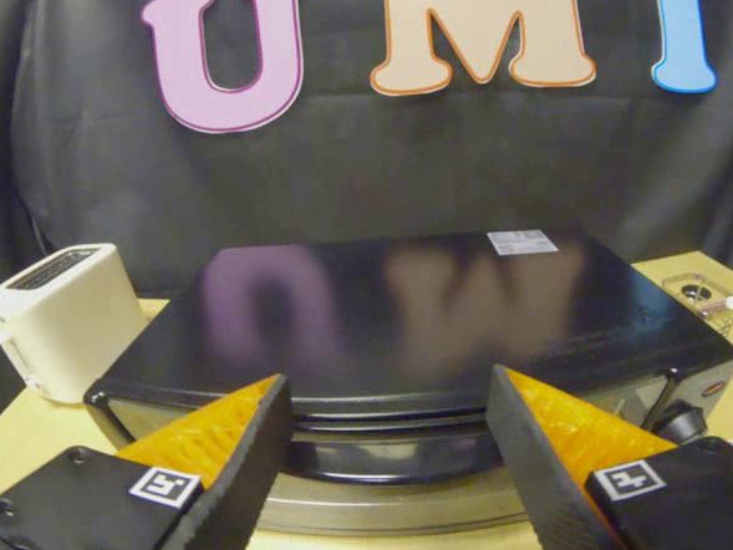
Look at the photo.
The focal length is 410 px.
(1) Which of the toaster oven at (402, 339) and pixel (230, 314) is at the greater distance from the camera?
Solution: Pixel (230, 314)
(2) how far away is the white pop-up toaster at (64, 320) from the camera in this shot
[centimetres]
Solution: Around 35 cm
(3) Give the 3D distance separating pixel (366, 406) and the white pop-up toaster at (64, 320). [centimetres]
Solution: Around 38 cm
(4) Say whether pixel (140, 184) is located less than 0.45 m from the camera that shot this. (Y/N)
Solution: N
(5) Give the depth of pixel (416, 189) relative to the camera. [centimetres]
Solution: Around 59 cm
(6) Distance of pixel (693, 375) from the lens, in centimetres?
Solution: Around 14 cm
